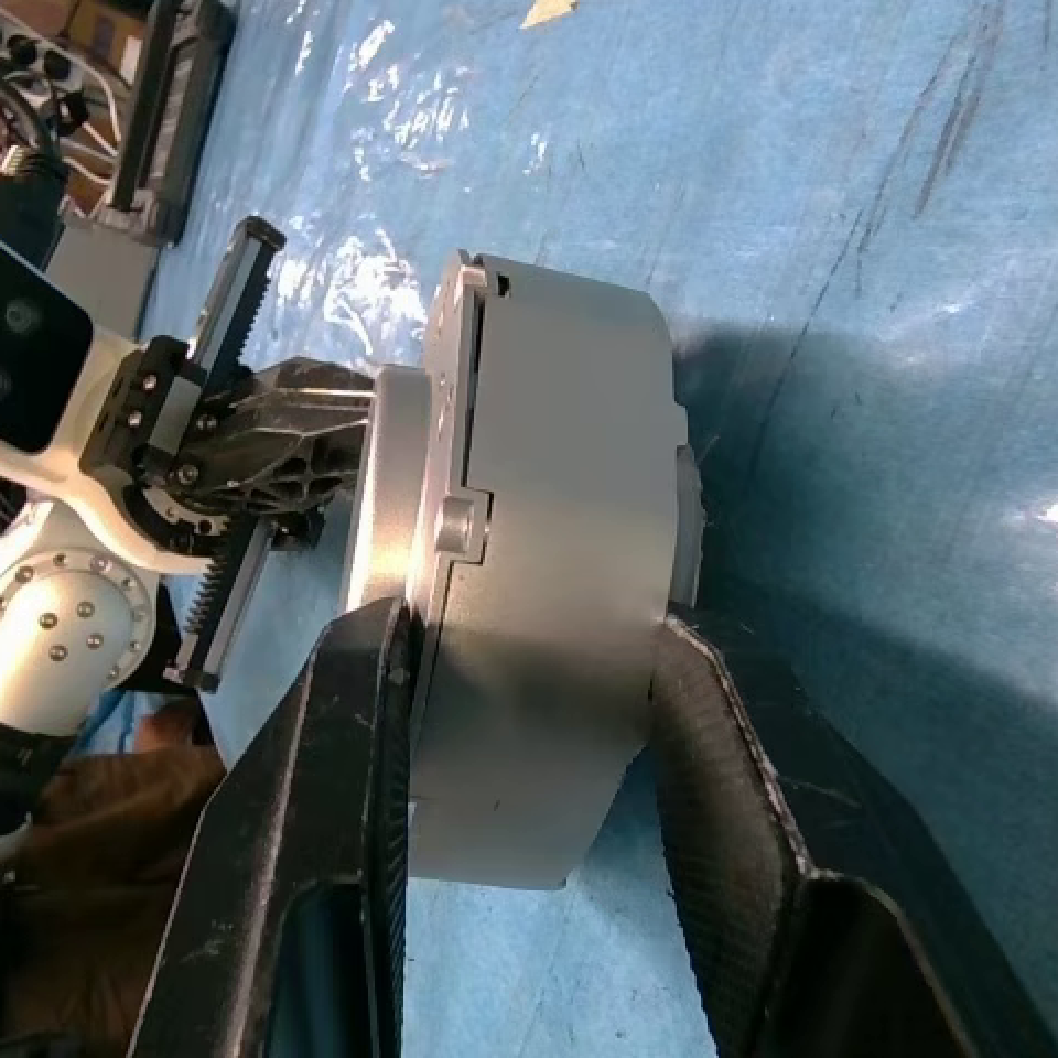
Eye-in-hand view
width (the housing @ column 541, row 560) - 31 millimetres
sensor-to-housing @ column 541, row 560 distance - 90 millimetres
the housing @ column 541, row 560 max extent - 77 millimetres
